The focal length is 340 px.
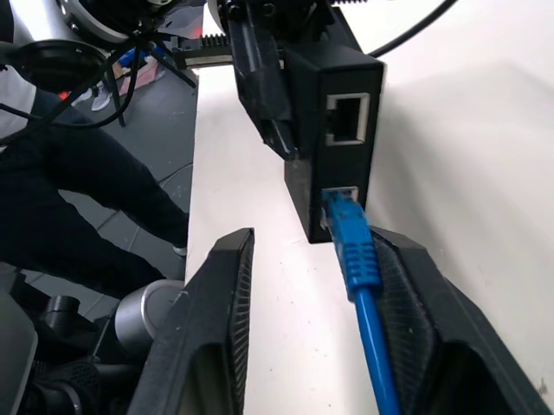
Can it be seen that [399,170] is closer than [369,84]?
No

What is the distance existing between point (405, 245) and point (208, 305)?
0.046 m

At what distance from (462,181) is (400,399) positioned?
163mm

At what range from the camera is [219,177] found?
0.983 feet

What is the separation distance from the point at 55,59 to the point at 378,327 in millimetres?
279

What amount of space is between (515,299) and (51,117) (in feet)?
1.143

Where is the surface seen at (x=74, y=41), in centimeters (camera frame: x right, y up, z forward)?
(-14.3, 11.9, 24.3)

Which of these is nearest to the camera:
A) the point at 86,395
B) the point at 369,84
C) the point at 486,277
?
the point at 369,84

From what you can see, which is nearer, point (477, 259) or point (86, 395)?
point (477, 259)

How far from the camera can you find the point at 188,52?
15.4cm

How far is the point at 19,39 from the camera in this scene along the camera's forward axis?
23.4 cm

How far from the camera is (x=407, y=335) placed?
0.066 meters

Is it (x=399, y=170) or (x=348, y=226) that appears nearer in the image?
(x=348, y=226)

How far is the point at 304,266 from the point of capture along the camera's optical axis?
0.674ft

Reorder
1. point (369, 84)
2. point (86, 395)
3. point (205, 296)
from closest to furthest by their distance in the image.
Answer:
point (205, 296) → point (369, 84) → point (86, 395)

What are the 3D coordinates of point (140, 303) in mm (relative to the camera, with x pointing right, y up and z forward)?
(-139, -102, 357)

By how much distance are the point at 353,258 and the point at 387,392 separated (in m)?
0.030

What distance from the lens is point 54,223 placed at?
0.658 m

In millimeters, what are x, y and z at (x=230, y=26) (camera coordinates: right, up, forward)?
(-17, 72, 135)

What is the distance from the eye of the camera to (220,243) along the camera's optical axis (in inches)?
3.30

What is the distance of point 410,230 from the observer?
194mm

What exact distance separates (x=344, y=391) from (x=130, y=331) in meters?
0.263

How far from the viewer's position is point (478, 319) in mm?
61
